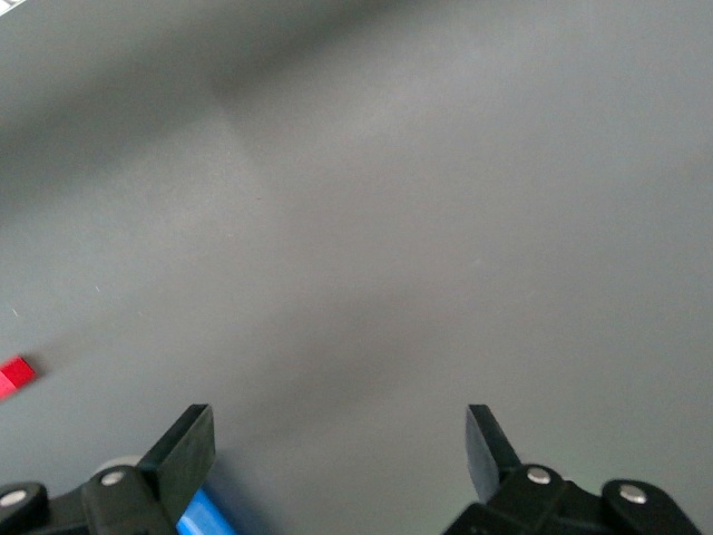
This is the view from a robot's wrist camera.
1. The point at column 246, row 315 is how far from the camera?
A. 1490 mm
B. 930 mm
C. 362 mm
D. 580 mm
D
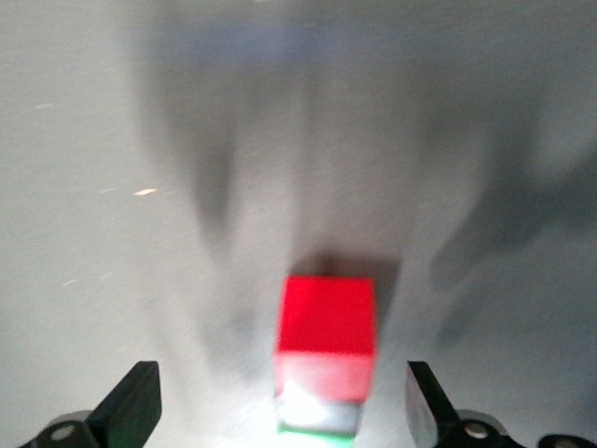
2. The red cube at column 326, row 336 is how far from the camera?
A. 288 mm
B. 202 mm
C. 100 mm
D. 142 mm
D
